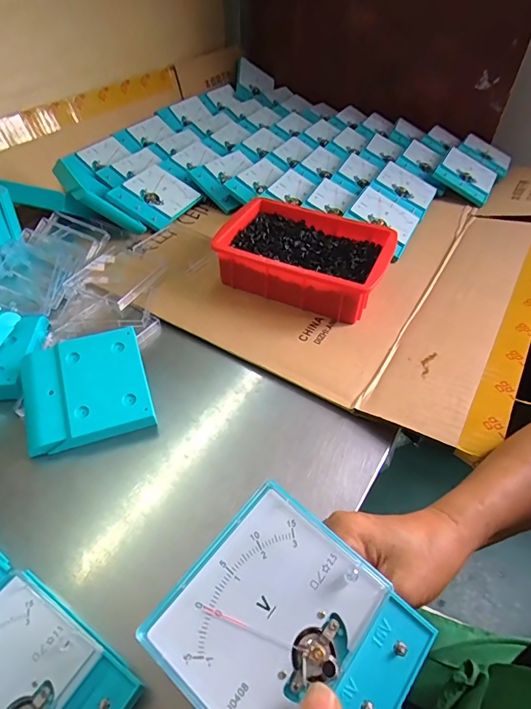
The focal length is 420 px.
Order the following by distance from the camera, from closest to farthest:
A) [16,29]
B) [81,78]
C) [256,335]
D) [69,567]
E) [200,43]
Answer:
[69,567] < [256,335] < [16,29] < [81,78] < [200,43]

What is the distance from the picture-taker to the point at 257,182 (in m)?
0.66

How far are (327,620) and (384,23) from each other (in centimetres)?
95.1

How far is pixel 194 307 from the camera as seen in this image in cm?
50.1

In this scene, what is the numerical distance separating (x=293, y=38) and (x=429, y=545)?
1.19 meters

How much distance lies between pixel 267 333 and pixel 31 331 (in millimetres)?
260

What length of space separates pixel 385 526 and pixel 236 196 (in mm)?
533

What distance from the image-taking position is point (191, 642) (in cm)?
19.7

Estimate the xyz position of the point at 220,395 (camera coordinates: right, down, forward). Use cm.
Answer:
(-4.6, 4.2, 42.7)

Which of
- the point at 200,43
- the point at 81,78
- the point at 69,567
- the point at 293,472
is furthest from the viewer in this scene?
the point at 200,43

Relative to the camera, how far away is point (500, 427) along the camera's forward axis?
0.38m

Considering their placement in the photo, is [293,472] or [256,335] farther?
[256,335]

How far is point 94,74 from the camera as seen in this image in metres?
0.74

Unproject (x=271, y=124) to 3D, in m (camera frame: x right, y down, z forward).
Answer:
(0.011, -0.447, 0.810)

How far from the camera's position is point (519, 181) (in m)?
0.73

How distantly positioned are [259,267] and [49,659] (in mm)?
390

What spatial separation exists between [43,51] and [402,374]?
774 mm

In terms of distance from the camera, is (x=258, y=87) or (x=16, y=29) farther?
(x=258, y=87)

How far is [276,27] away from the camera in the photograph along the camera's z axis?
104.2cm

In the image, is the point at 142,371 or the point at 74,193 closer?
the point at 142,371

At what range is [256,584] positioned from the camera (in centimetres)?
21.3

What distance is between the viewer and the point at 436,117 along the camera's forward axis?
2.932ft

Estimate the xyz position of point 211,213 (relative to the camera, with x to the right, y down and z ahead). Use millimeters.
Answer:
(-84, -222, 655)
